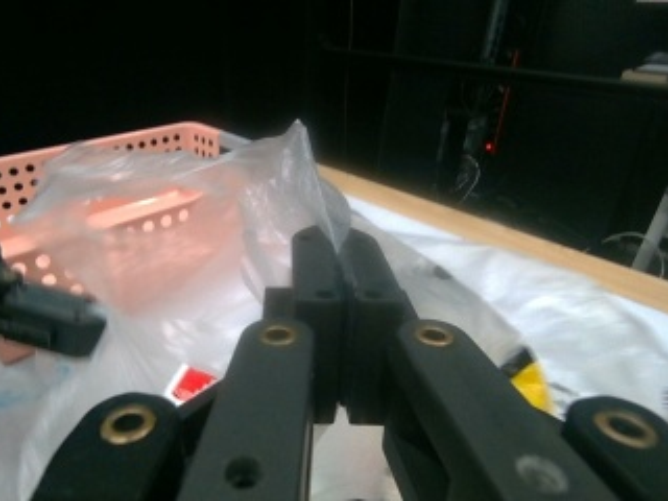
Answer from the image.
**Question:** the depth at the point at (305, 293)? In cm, please.
**Answer:** 8.1 cm

**Question:** How distant is the point at (646, 433) from the point at (568, 259)? In cm, please.
**Answer:** 44.5 cm

**Question:** Camera distance of the point at (380, 63)? In cm, please.
**Answer:** 123.0 cm

**Question:** Distance of the point at (646, 433) from the lens? In cm, please.
**Answer:** 5.8 cm

**Question:** How far does the point at (305, 293) sit from the point at (380, 63)? In cm, please.
**Answer:** 126.3 cm

